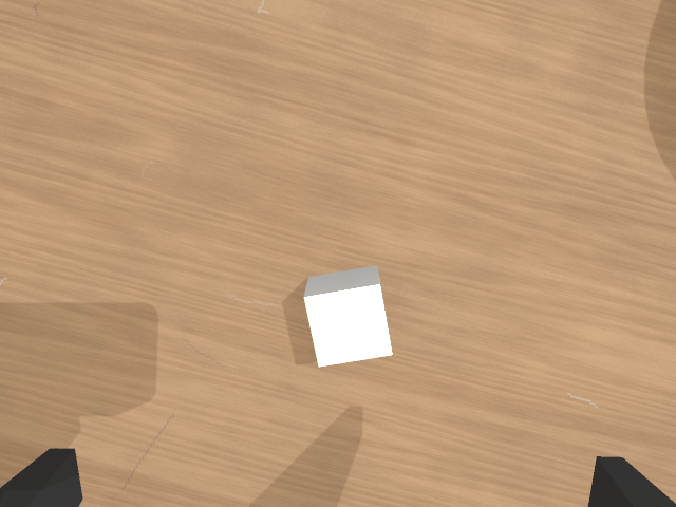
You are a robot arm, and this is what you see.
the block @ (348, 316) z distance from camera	184 millimeters
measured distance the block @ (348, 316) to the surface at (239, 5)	102 millimeters
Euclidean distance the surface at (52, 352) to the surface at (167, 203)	72 millimeters
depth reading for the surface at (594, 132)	191 millimeters
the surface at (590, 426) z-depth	218 millimeters
